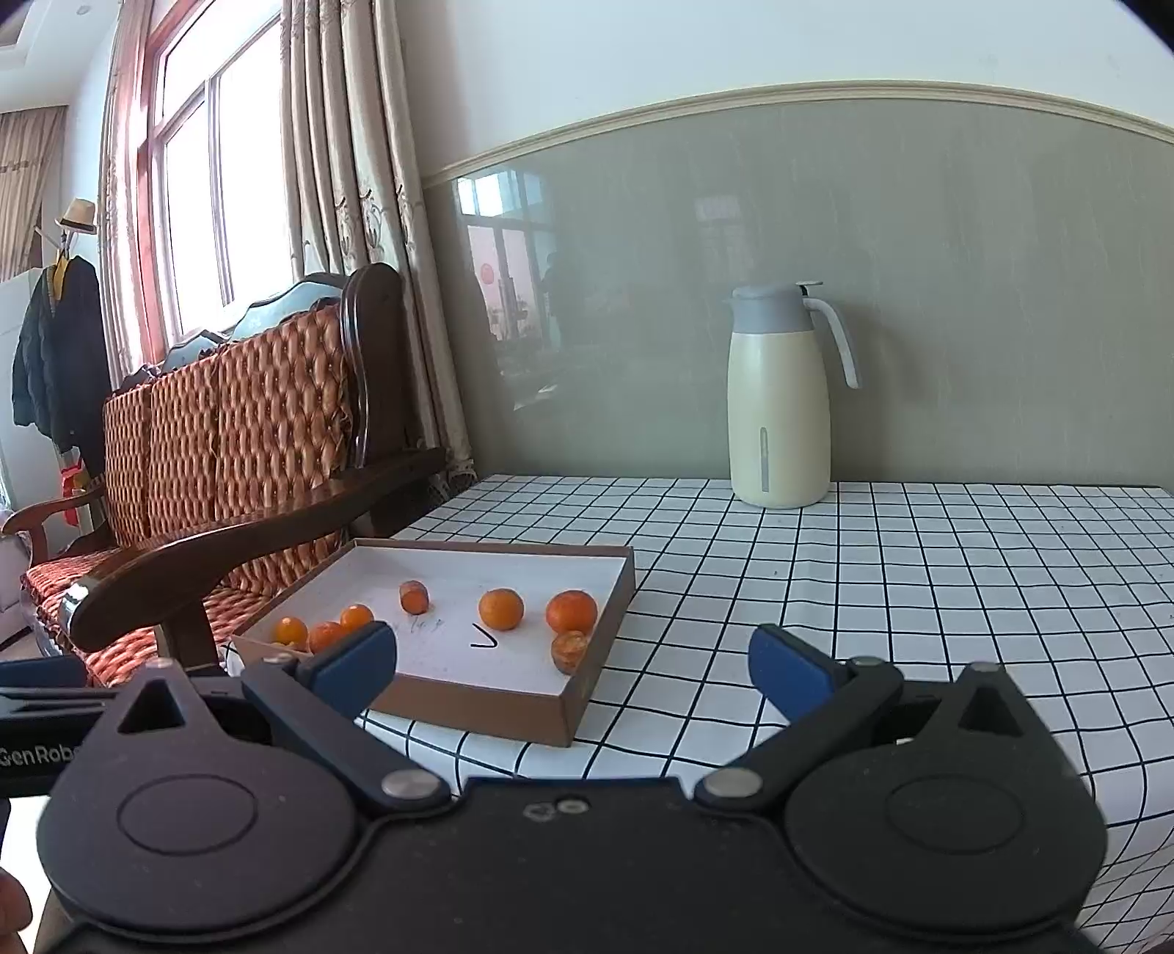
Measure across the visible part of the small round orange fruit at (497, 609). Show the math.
Physical size: about 4.0 cm
Endpoints: (478, 609), (523, 609)
Size in the image = 523 - 478 = 45 px
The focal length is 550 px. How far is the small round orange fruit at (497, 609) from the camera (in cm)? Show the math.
Distance from the camera = focal length * physical size / size in the image = 550 * 4.0 / 45 = 48.9 cm
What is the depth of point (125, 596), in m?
0.420
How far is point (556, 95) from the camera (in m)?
0.710
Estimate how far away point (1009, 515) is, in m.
0.508
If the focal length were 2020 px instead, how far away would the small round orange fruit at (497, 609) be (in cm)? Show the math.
Distance from the camera = focal length * physical size / size in the image = 2020 * 4.0 / 45 = 179.6 cm
